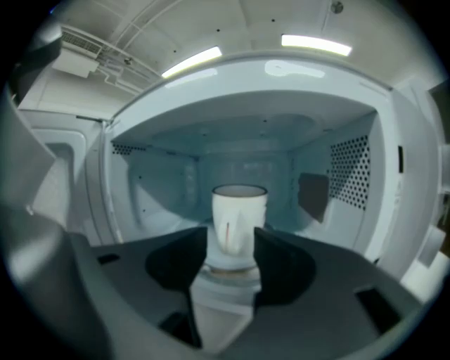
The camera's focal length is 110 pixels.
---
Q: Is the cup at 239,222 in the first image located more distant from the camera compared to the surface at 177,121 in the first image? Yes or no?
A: Yes
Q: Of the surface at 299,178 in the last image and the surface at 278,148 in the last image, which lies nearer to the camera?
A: Weighing the surface at 299,178 in the last image against the surface at 278,148 in the last image for camera distance, the nearer is the surface at 299,178 in the last image.
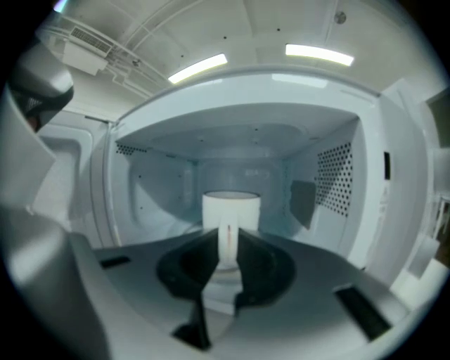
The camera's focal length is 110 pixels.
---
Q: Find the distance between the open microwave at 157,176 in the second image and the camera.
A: The open microwave at 157,176 in the second image has a depth from the camera of 21.5 centimeters.
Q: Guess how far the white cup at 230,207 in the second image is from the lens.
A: Judging by eye, the white cup at 230,207 in the second image is 10.5 centimeters from the camera.
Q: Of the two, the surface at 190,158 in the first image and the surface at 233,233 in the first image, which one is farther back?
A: Of the surface at 190,158 in the first image and the surface at 233,233 in the first image, the more distant from the viewpoint is the surface at 190,158 in the first image.
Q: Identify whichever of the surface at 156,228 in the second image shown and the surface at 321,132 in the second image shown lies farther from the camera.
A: Ranking the surface at 156,228 in the second image shown and the surface at 321,132 in the second image shown by depth, the farther comes out as the surface at 156,228 in the second image shown.
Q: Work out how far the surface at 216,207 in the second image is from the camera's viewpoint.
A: The estimated depth of the surface at 216,207 in the second image from the camera is 10.8 centimeters.
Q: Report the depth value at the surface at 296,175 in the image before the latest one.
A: The distance between the lens and the surface at 296,175 in the image before the latest one is 23.4 centimeters.
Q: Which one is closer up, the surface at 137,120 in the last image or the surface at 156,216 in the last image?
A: Between the surface at 137,120 in the last image and the surface at 156,216 in the last image, the one closer to the camera is the surface at 137,120 in the last image.
